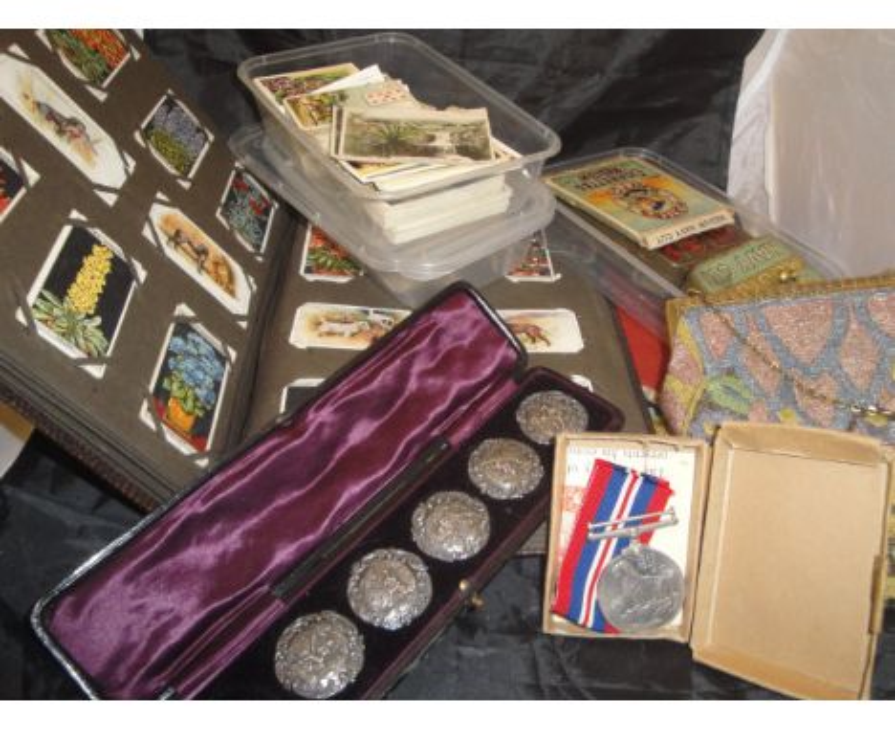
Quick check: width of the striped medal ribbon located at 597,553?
roughly 2.6 cm
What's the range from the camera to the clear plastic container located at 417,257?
roughly 47.3 cm
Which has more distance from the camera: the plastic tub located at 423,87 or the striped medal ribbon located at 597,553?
the plastic tub
